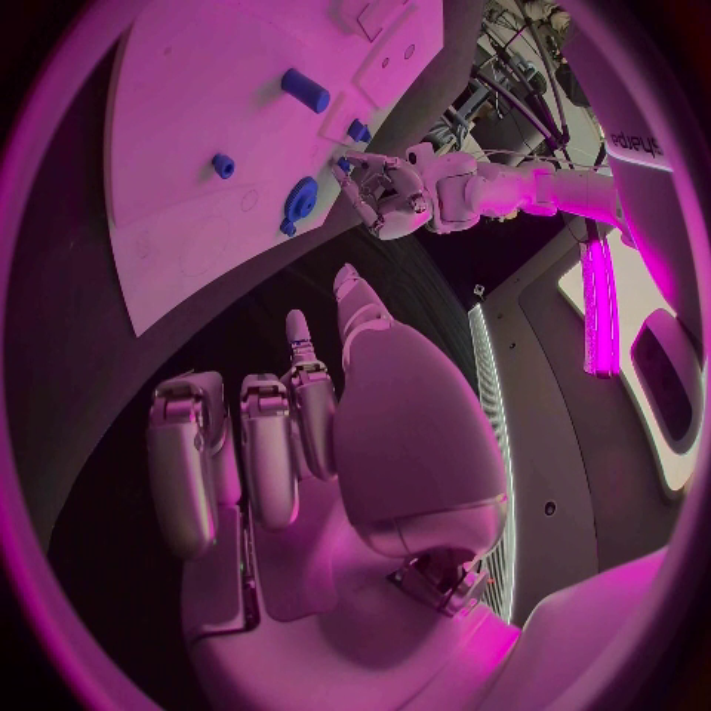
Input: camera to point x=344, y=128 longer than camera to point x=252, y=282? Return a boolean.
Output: False
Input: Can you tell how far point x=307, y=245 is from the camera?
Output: 46.6 cm
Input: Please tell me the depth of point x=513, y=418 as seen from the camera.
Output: 159.9 cm
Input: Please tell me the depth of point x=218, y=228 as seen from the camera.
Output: 16.8 cm
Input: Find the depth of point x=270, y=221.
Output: 24.6 cm
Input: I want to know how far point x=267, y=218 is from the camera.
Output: 23.4 cm
